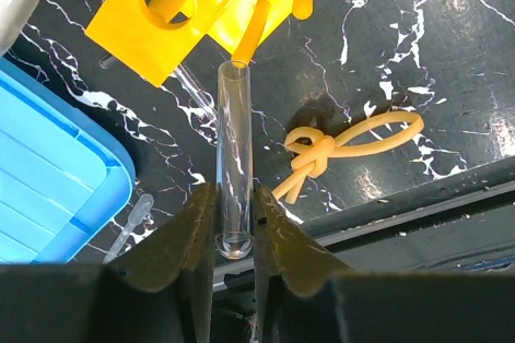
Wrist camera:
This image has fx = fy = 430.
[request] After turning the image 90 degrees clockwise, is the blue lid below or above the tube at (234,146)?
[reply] above
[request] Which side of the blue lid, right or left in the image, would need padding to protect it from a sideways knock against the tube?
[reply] right
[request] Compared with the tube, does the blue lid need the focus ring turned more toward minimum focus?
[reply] no
